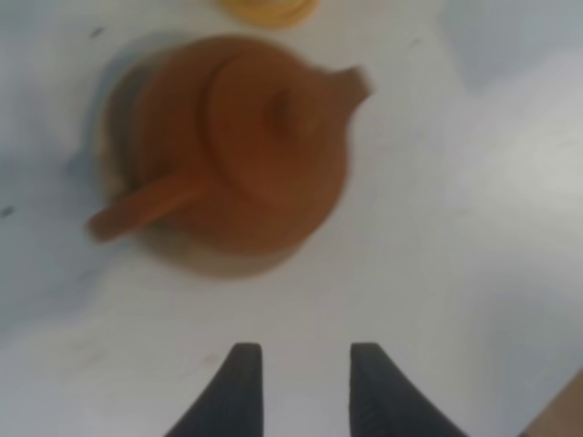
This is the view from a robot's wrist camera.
Subtracting the depth of the teapot @ 240,151 from that of point 488,282 gives 0.155 m.
Between point 168,68 and point 489,244, the one closer to the camera is point 168,68.
Seen from the camera, point 172,110 lies at a depth of 0.196 m.
From where the picture was taken, point 429,202 is about 0.326 m away.
Point 78,190 appears at a camera distance of 0.228 m.
Point 164,18 has a depth from the camera of 0.257 m.
The Euclidean distance from point 164,18 to the teapot @ 240,151 measures 0.105 m.
